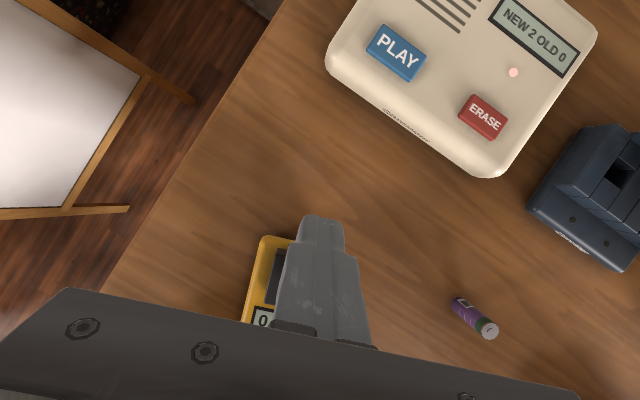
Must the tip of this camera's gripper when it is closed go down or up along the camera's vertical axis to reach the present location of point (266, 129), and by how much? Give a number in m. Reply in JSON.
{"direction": "up", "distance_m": 0.077}

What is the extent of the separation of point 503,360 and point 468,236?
12.9 centimetres

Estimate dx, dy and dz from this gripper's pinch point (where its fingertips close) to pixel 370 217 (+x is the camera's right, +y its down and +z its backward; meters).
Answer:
(0.046, -0.002, -0.120)

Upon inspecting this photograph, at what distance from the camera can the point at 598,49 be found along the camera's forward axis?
0.885 feet

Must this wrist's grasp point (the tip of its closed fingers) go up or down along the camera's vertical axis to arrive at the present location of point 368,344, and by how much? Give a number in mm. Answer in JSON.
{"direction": "down", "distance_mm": 21}

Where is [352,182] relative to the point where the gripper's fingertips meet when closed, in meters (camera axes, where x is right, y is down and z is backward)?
(0.029, -0.032, -0.116)

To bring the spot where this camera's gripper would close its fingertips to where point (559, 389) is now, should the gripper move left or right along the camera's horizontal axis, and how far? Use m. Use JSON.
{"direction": "right", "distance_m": 0.054}

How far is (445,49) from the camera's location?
0.222 m

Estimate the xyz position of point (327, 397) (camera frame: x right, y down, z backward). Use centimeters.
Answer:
(0.1, 3.4, -5.2)

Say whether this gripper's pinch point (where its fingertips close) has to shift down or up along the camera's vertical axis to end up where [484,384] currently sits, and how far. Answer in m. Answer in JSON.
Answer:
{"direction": "down", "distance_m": 0.021}

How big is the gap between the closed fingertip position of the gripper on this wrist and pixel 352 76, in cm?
13.4

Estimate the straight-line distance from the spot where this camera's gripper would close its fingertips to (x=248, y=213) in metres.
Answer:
0.128

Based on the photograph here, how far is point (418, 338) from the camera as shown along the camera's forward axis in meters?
0.286

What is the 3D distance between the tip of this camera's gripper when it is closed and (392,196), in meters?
0.137

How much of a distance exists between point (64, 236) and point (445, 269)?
117.1 centimetres

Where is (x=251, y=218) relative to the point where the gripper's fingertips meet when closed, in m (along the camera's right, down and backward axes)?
(-0.059, -0.001, -0.113)

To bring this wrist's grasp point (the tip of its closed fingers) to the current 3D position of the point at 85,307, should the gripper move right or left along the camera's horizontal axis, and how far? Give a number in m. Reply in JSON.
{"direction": "left", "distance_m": 0.042}

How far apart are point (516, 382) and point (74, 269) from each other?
4.154ft

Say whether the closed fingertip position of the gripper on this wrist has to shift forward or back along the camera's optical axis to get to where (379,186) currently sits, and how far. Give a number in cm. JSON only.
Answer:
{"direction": "forward", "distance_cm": 11.7}

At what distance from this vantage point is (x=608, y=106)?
27.5 cm
